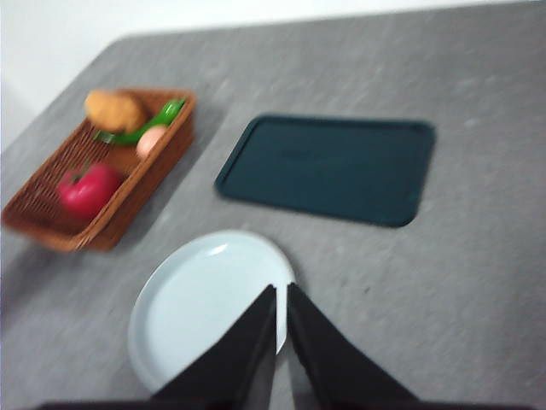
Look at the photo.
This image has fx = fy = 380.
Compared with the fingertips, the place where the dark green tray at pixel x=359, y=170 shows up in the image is higher.
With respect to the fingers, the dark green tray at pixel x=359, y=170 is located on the right.
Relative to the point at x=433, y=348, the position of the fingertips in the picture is higher.
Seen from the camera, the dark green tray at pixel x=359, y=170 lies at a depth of 475 mm.
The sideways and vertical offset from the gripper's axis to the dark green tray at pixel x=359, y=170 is 98 mm to the right and 61 mm down.
